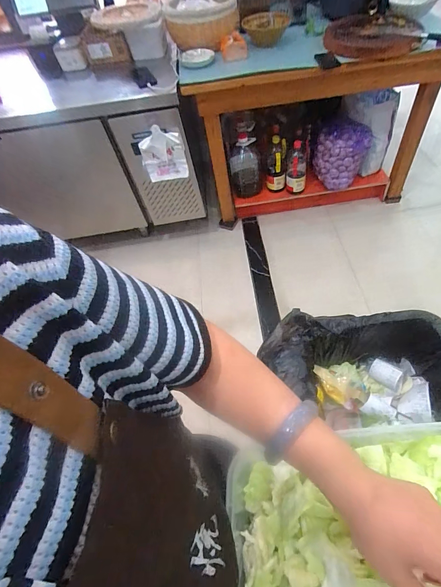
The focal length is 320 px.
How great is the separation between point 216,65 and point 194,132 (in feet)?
0.95

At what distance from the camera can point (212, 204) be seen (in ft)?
6.46

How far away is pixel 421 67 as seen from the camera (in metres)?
1.25

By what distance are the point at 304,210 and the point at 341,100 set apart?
0.62 m

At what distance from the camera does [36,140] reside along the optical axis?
152.5 centimetres

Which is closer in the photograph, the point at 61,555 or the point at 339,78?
the point at 61,555

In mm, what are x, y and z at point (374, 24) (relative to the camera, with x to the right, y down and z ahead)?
(664, -1150, 1296)

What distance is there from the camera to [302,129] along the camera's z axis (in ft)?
6.29

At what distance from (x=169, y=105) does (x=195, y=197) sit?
437mm

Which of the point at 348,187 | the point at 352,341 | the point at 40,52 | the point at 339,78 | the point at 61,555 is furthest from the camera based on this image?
the point at 348,187

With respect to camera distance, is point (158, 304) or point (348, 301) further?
point (348, 301)

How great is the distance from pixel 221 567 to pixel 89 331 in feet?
0.78

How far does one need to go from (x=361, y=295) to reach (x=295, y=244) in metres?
0.50

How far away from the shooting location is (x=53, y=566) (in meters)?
0.17

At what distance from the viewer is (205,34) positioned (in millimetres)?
1374

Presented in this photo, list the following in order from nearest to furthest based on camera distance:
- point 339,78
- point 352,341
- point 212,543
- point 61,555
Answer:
point 61,555, point 212,543, point 352,341, point 339,78

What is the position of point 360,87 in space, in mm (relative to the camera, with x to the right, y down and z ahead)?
(602, -884, 1306)

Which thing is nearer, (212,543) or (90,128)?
(212,543)

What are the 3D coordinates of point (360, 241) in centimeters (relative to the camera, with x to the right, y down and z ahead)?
(92.7, -34.7, 201.4)

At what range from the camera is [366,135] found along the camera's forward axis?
1588 mm

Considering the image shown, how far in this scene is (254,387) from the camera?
321 mm

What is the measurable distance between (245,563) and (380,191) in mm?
2021

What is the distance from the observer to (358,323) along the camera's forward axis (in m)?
0.83
